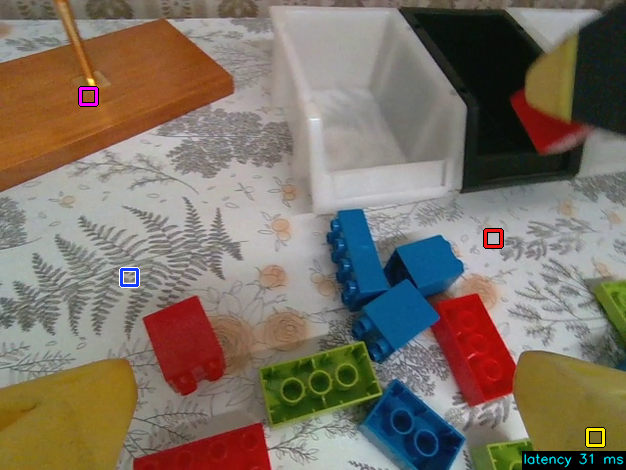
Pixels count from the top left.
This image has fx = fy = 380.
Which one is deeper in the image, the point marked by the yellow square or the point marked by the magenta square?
point marked by the magenta square
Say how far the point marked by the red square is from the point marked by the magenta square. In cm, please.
35.8
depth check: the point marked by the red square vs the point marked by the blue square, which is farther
point marked by the red square
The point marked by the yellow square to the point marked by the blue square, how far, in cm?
25.5
